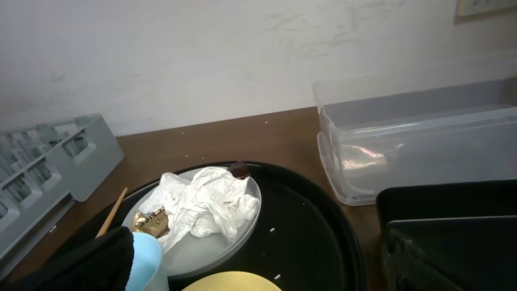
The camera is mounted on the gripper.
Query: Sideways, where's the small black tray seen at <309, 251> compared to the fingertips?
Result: Right: 56 mm
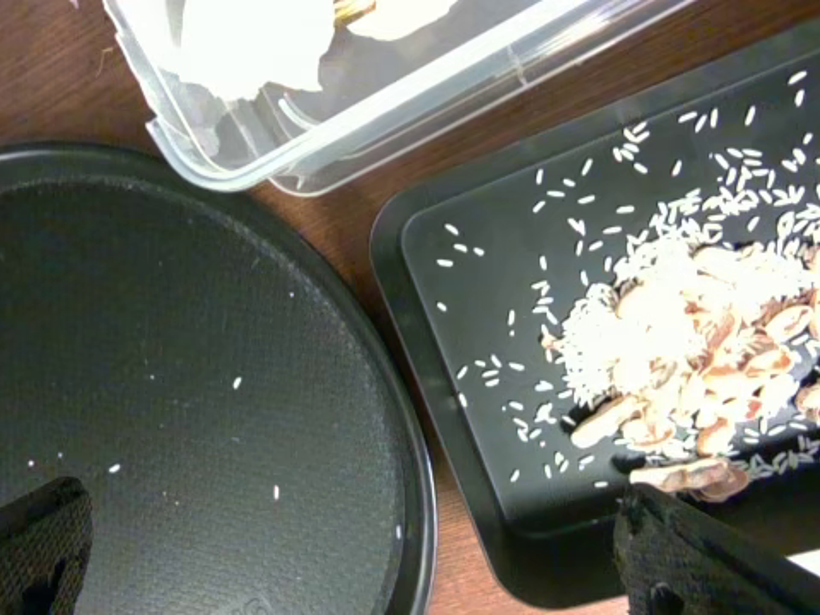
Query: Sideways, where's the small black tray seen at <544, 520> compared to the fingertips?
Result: Right: 92 mm
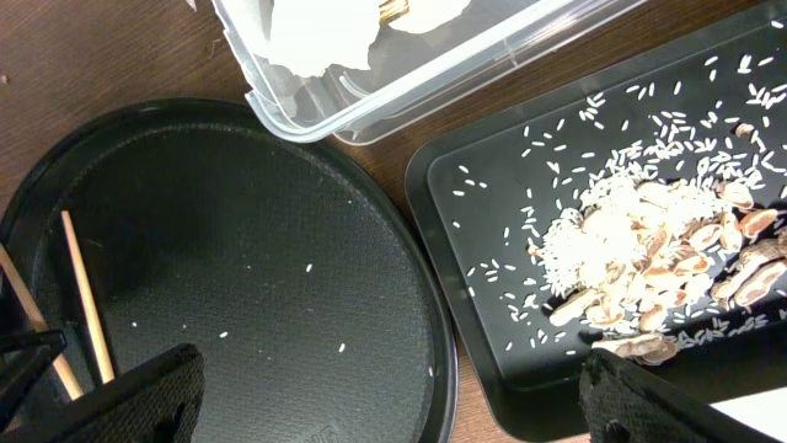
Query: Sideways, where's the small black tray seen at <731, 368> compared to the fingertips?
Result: Right: 199 mm
